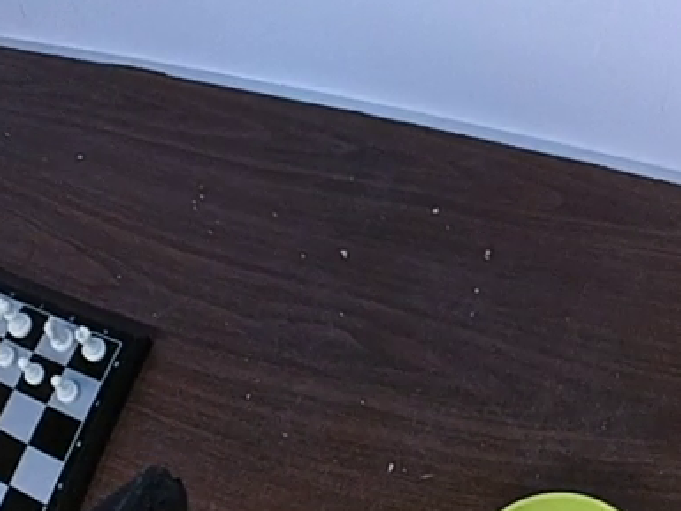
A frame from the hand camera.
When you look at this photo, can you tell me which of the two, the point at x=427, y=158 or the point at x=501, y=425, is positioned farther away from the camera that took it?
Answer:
The point at x=427, y=158
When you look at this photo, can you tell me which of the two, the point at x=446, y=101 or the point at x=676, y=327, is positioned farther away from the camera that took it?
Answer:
The point at x=446, y=101
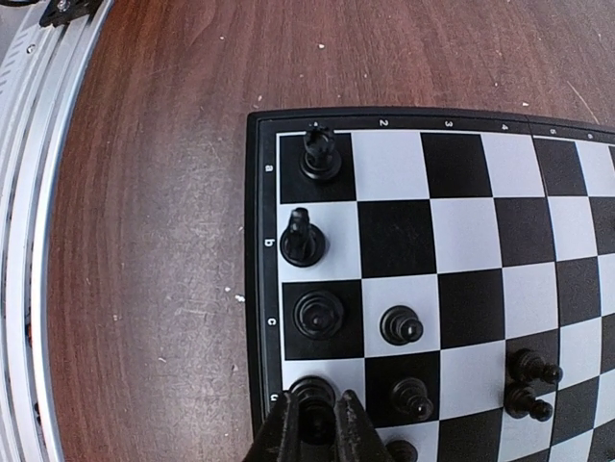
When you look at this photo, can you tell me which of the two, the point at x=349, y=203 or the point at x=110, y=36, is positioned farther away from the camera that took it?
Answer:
The point at x=110, y=36
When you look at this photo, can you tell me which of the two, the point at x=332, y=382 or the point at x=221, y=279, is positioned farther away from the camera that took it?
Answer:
The point at x=221, y=279
